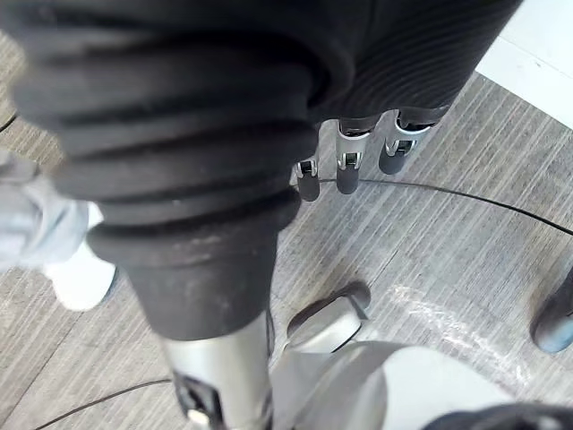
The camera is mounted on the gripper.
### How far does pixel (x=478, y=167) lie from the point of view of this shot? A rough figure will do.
about 54 centimeters

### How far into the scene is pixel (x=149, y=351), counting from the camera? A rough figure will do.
about 55 centimeters

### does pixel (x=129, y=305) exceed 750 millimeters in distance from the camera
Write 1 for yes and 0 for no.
0

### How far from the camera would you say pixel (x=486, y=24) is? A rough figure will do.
about 8 centimeters

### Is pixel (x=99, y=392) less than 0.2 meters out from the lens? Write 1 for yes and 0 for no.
0

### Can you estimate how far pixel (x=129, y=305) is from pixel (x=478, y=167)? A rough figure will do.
about 76 centimeters

